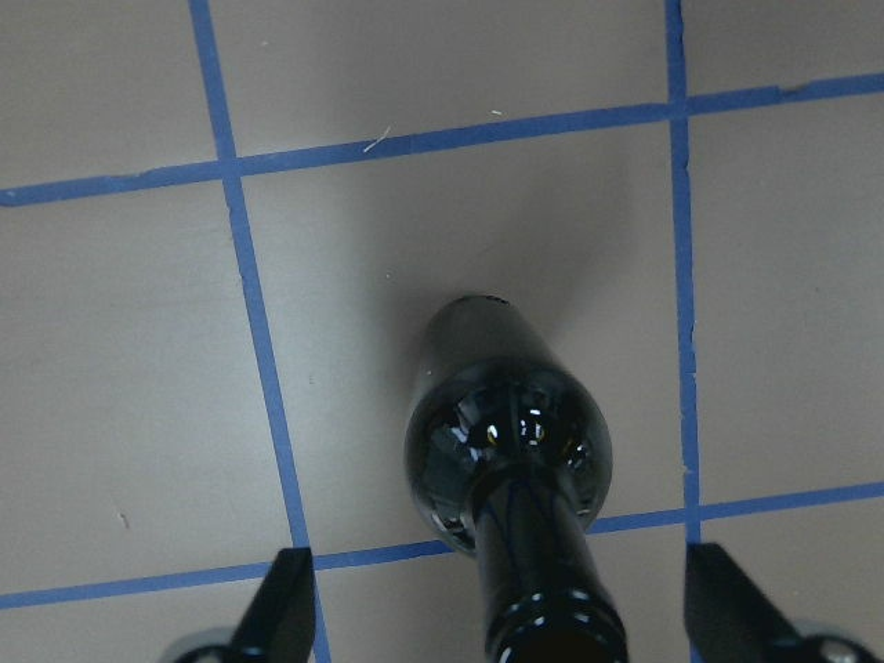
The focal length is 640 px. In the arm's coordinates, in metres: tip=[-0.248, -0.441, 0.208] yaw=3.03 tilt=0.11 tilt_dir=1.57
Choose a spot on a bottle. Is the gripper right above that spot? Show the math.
Bottle: pixel (507, 445)
Where the gripper would land: (495, 563)
Gap right in the picture ~ 0.007 m
Gap up in the picture ~ 0.014 m
Picture right, in the arm's axes = (cos(yaw), sin(yaw)) = (cos(3.03), sin(3.03)) = (-0.994, 0.111)
Picture up, in the arm's axes = (-sin(yaw), cos(yaw)) = (-0.111, -0.994)
Move = gap right * picture right + gap up * picture up = 0.007 * (-0.994, 0.111) + 0.014 * (-0.111, -0.994) = (-0.009, -0.013) m
New position = tip + move = (-0.248, -0.441) + (-0.009, -0.013) = (-0.257, -0.454) m
Distance to move = sqrt((-0.009)**2 + (-0.013)**2) = 0.016 m
Lined up (within 0.02 m)? 0.016 < 0.02, so yes
